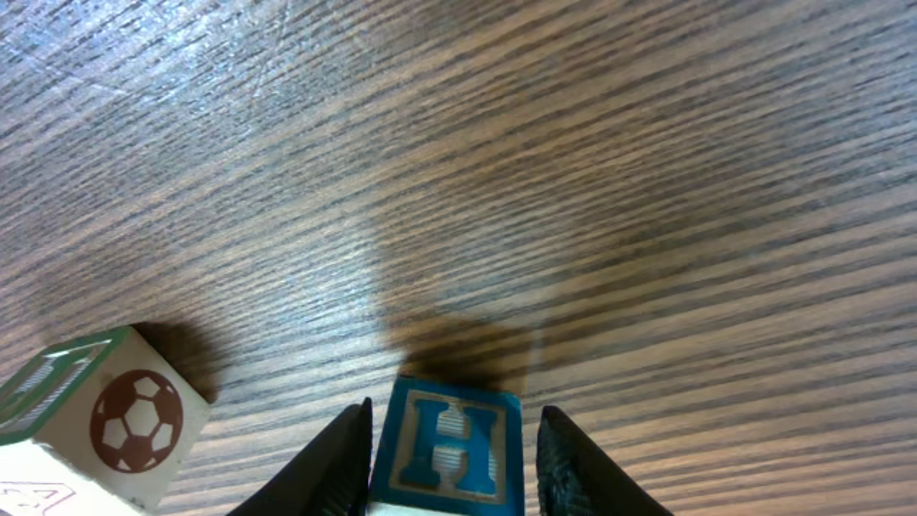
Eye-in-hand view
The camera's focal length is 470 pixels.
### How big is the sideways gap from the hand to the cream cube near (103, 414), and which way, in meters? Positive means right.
-0.071

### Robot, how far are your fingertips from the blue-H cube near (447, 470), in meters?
0.012

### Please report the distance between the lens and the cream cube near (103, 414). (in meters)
0.094

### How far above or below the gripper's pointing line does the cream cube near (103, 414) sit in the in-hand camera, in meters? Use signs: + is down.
-0.003

